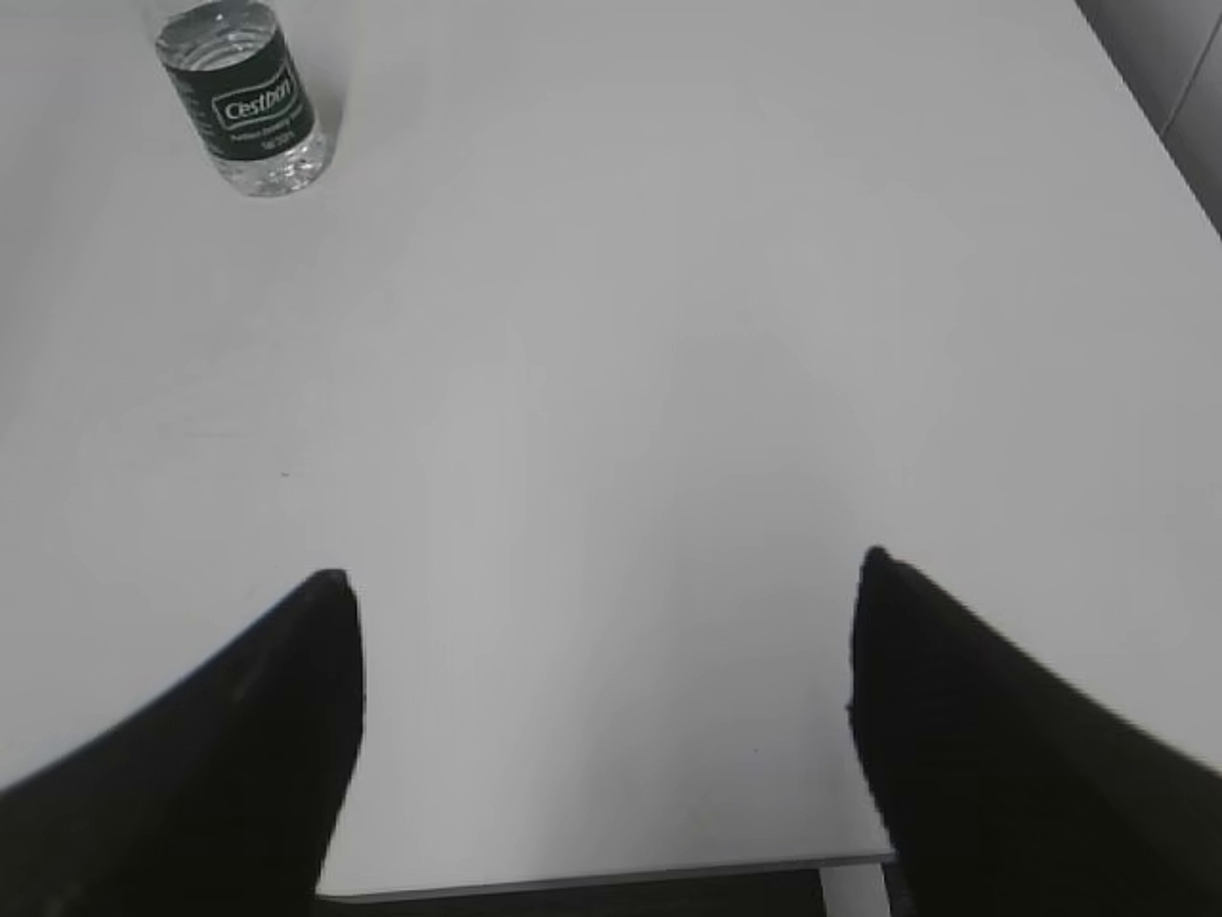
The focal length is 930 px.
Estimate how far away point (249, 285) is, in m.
0.467
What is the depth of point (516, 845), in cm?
30.8
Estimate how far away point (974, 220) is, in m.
0.457
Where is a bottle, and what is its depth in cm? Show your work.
Position in the image: (222, 48)
Opposite edges: (186, 108), (293, 62)
Apparent span = sqrt((293 - 186)^2 + (108 - 62)^2) = 116 px
Actual span: about 5.6 cm
Distance = focal length * actual span / apparent span = 930 * 5.6 / 116 = 44.9 cm
